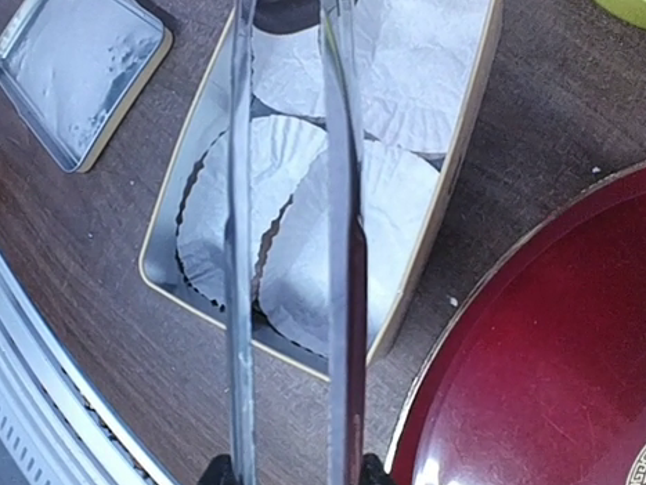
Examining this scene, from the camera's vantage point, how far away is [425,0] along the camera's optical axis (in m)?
0.21

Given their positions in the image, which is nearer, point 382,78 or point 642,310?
point 642,310

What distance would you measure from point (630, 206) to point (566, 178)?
0.03 meters

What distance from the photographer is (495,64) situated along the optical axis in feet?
0.68

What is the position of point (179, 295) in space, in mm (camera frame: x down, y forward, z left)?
(24, 207, 65)

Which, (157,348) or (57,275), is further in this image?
(57,275)

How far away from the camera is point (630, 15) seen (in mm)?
163

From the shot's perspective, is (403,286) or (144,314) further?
(144,314)

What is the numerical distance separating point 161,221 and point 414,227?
0.12 meters

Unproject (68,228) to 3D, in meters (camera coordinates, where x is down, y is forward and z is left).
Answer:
(-0.008, 0.290, 0.174)

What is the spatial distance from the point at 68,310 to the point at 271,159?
181 mm

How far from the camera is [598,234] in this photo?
18.4cm

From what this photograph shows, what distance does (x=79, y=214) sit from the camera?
0.942 feet

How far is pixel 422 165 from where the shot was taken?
8.25 inches

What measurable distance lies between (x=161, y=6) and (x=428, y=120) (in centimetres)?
20.1

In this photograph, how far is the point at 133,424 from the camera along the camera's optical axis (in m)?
0.26

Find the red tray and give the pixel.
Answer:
(587,351)

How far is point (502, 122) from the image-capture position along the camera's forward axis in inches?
8.06
